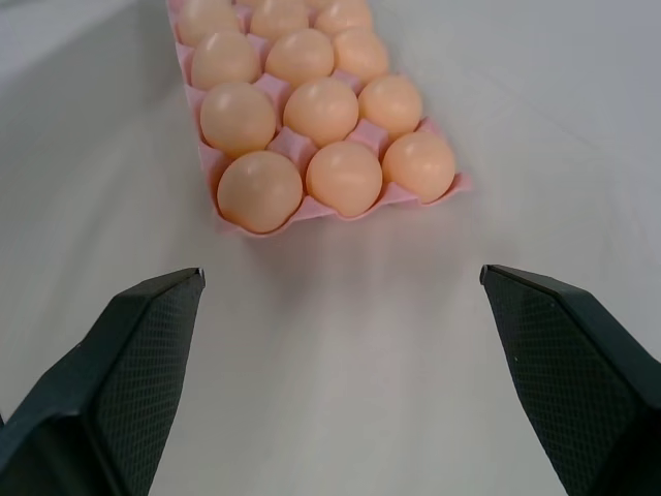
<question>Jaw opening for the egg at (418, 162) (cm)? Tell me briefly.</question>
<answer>Approximately 3.6 cm.</answer>
